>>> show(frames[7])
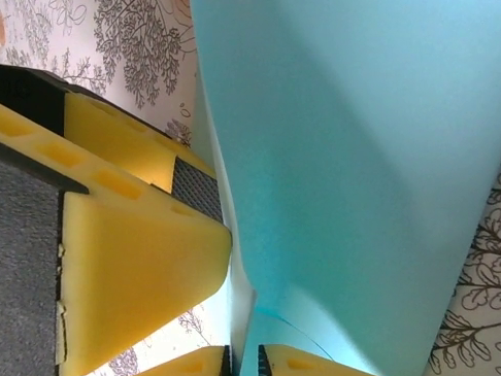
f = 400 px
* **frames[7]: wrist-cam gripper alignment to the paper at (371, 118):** Right: 27 mm, then up: 53 mm.
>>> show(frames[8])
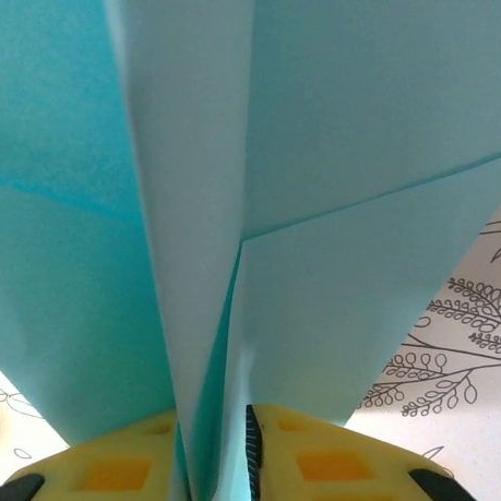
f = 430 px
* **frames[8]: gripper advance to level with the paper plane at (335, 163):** 9 mm.
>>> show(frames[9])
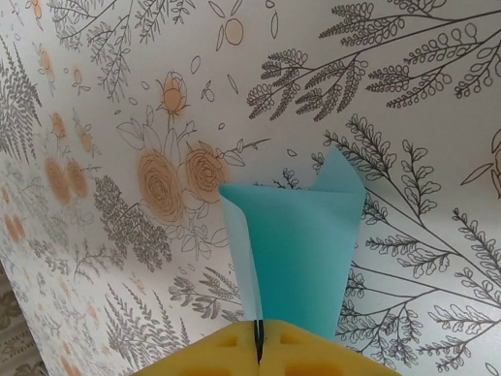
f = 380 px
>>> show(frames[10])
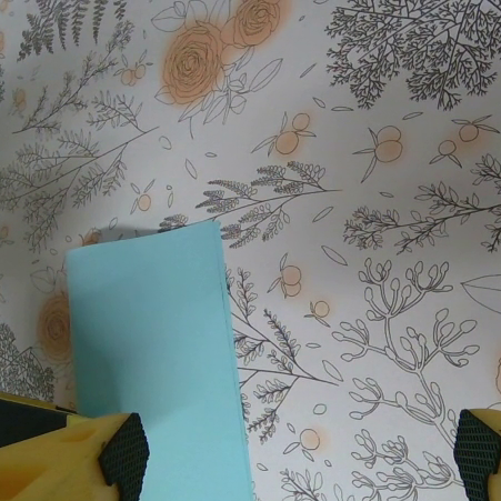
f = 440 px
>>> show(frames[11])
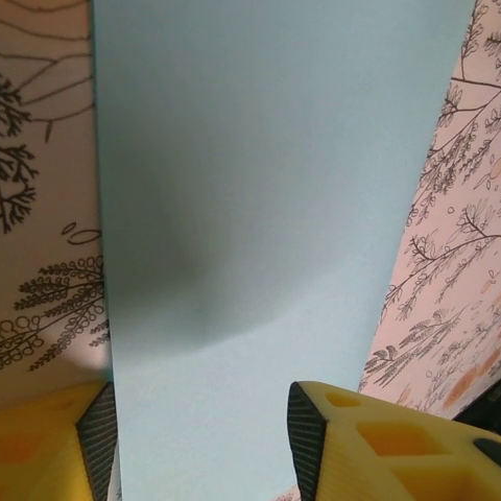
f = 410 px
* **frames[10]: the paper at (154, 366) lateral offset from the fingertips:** Left: 73 mm.
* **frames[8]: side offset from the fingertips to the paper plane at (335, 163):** Right: 20 mm.
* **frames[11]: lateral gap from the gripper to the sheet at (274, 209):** Right: 17 mm.
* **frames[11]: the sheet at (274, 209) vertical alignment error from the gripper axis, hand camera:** Up: 39 mm.
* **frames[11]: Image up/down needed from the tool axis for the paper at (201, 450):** Down.
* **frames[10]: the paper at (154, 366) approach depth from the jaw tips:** 111 mm.
